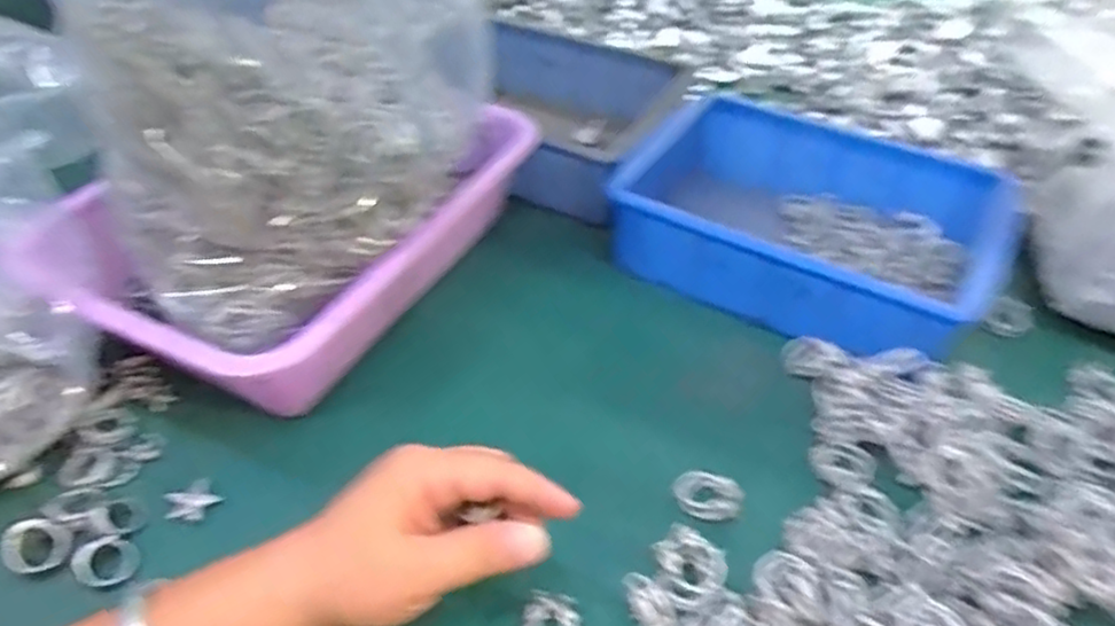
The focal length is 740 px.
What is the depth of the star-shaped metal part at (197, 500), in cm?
40.2
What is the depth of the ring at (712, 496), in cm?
40.7
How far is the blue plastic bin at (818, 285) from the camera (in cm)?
54.3
